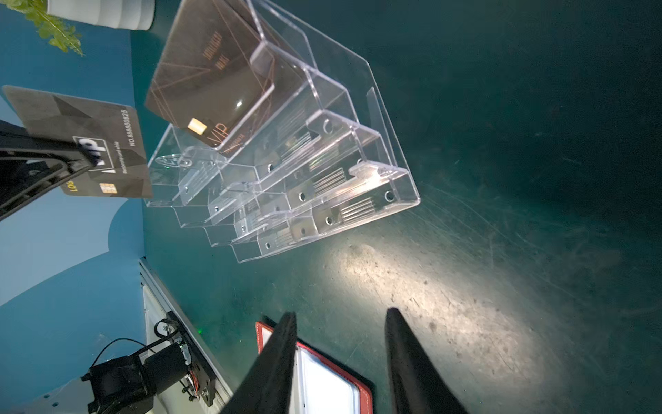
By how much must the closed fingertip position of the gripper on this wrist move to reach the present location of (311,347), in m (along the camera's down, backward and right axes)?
(0.092, -0.145, -0.019)

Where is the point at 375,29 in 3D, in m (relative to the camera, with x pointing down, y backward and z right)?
(-0.110, -0.160, 0.031)

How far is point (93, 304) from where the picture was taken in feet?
1.879

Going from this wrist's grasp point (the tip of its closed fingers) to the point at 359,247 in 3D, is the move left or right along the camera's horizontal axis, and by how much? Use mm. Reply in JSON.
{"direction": "right", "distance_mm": 23}

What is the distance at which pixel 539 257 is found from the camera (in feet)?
0.398

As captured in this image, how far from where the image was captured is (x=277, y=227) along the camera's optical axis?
247 mm

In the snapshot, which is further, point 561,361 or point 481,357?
point 481,357

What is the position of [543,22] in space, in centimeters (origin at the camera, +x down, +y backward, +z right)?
(-7.8, -11.0, 10.2)

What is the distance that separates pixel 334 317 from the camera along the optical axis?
0.708ft

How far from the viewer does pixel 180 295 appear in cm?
47.4

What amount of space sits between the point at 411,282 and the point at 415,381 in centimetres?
11.1

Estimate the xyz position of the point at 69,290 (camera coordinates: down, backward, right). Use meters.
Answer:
(0.195, -0.532, -0.598)

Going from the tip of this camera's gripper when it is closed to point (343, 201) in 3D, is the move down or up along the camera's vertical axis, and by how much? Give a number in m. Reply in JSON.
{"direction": "up", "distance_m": 0.049}

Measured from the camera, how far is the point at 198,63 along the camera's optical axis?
0.120 m

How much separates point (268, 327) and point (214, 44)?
267 mm

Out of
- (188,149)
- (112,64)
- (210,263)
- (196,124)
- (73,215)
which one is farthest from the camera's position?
(73,215)

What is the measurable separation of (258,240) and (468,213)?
22.0 cm

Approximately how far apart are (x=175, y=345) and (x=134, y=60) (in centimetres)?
54.0

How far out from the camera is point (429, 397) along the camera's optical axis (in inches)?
2.19

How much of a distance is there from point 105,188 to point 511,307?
10.99 inches

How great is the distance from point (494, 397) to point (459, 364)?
0.073ft

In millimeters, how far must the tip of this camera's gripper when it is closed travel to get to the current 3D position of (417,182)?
103

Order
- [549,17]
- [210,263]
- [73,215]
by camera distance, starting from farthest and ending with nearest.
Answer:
[73,215], [210,263], [549,17]

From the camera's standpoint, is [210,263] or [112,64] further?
[112,64]

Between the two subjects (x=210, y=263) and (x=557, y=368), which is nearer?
(x=557, y=368)

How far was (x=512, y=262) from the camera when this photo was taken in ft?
0.421

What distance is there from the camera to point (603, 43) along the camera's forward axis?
10.0 centimetres
